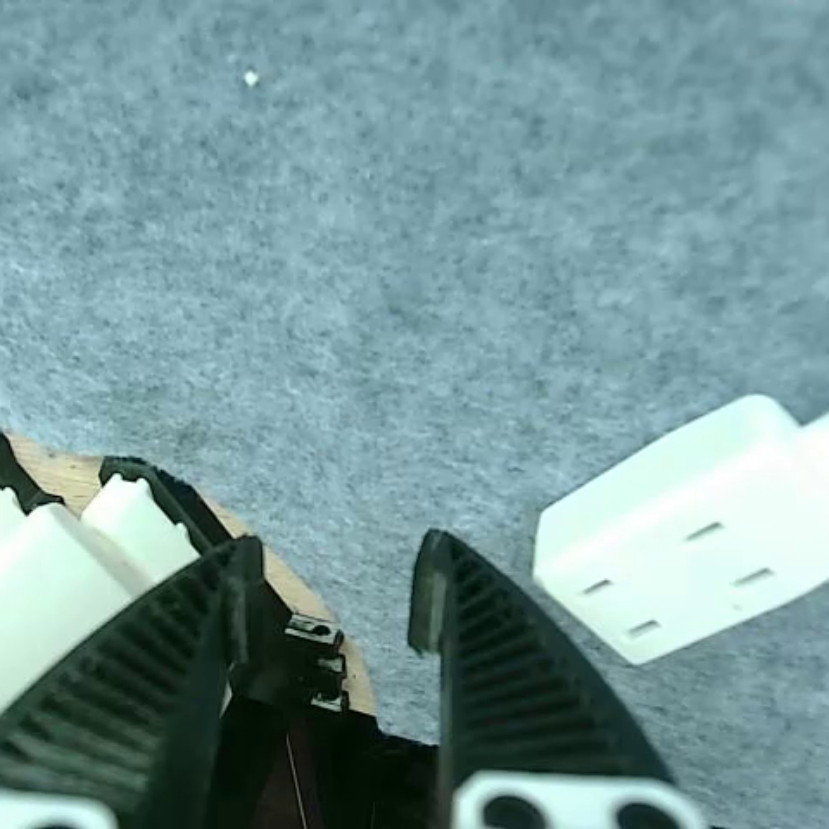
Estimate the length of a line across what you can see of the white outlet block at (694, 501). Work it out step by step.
True size ~ 3.4 cm
Opposite edges: (664, 437), (750, 618)
Size in the image = sqrt((750 - 664)**2 + (618 - 437)**2) = 200 px
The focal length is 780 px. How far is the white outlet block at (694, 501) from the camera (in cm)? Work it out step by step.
Depth = focal length * true size / size in the image = 780 * 3.4 / 200 = 13.3 cm
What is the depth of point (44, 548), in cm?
17.3
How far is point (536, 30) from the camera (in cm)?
11.2
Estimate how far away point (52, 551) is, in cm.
17.3
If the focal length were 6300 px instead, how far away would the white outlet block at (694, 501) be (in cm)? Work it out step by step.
Depth = focal length * true size / size in the image = 6300 * 3.4 / 200 = 107.1 cm
